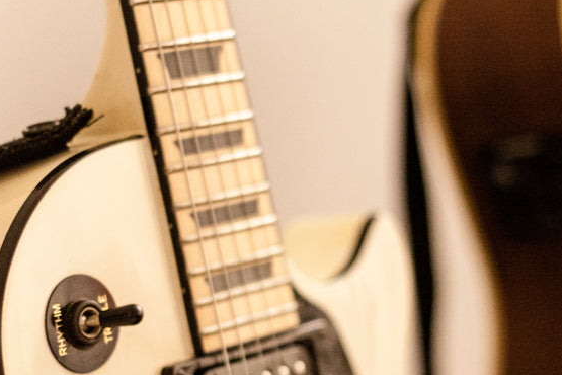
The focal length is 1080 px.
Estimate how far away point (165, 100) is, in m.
0.542
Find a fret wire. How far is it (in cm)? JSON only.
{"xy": [240, 261], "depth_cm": 56.3}
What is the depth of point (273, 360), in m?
0.568
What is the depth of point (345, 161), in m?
0.828
